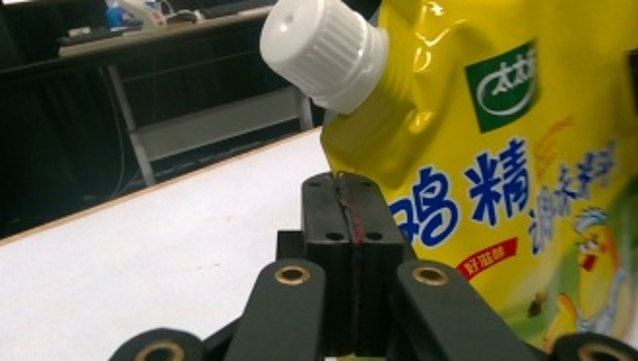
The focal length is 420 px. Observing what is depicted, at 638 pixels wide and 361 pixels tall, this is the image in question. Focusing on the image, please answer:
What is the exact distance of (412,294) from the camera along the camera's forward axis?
2.61 inches

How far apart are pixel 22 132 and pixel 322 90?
1685mm

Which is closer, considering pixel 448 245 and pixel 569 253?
pixel 448 245

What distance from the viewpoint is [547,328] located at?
5.69 inches

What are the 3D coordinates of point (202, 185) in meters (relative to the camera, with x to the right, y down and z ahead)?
(-0.132, 0.005, 0.471)

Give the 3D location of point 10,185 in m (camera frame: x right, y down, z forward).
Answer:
(-1.155, 0.017, 1.501)

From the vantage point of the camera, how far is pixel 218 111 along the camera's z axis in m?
1.714

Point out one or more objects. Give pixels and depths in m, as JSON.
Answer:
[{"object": "tilted cap", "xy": [324, 45], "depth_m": 0.095}]

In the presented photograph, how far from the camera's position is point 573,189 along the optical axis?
0.145 metres

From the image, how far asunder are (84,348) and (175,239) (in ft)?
0.405

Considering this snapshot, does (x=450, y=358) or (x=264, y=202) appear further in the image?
(x=264, y=202)

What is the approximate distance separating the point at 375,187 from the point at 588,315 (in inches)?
4.73

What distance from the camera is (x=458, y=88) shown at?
0.111 metres

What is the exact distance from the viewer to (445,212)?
11.6cm

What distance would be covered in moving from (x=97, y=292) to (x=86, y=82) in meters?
1.473

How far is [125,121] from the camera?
1.543 m

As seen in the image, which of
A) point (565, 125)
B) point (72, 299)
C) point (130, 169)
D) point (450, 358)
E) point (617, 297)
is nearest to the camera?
point (450, 358)

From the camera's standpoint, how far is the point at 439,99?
109 mm
